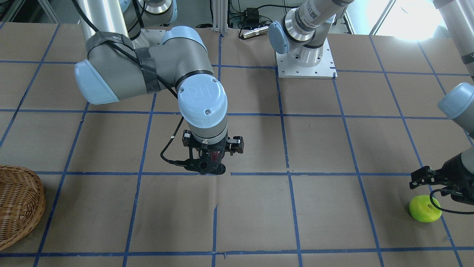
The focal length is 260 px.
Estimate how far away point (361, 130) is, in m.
0.96
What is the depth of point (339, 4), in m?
0.69
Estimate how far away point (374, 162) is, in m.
0.90
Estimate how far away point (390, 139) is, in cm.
94.7
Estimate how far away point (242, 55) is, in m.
1.13
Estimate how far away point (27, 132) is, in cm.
89.9
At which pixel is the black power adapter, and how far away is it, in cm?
(250, 16), 228.6 cm
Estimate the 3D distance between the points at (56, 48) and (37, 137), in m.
0.43
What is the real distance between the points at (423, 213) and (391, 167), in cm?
18.3
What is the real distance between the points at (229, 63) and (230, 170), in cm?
48.4
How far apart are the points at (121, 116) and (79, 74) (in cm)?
56.2
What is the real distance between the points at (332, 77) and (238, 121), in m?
0.46
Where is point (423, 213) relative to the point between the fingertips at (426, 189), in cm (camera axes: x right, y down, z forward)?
0.2, 7.5, 1.3
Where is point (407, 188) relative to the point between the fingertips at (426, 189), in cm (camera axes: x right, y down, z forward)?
2.1, 2.1, 11.4
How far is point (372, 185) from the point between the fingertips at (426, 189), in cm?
14.9
